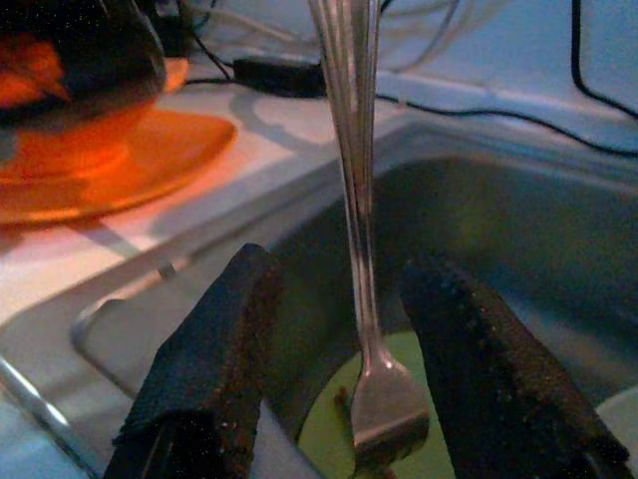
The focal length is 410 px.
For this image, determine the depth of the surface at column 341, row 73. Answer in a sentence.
Relative to the camera, the surface at column 341, row 73 sits at a depth of 8.3 cm.
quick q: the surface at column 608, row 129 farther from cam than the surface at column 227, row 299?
Yes.
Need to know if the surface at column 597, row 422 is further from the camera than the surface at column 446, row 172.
No.
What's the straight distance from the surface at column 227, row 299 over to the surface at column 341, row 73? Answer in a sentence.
The surface at column 227, row 299 and the surface at column 341, row 73 are 5.2 cm apart.
